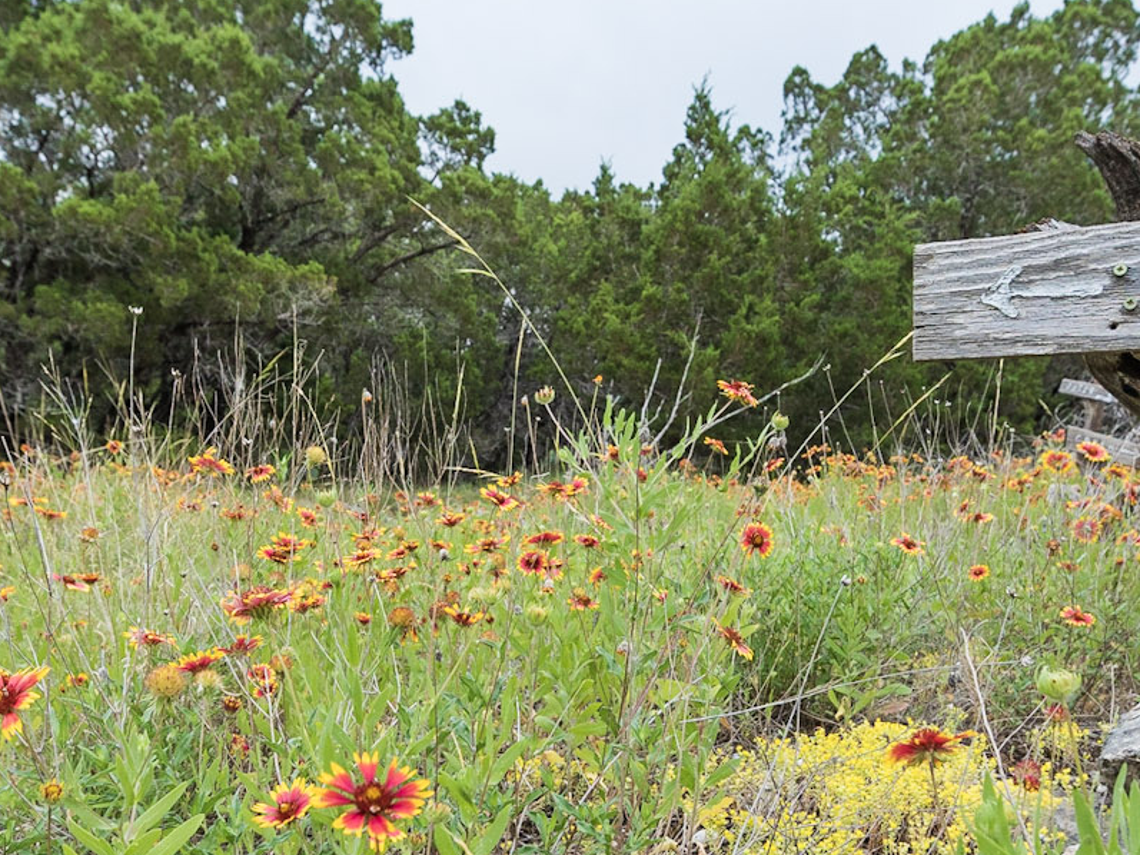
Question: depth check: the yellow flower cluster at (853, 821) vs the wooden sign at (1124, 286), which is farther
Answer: the wooden sign

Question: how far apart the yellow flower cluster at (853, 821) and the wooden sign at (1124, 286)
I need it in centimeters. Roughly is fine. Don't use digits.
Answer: seventy-five centimetres

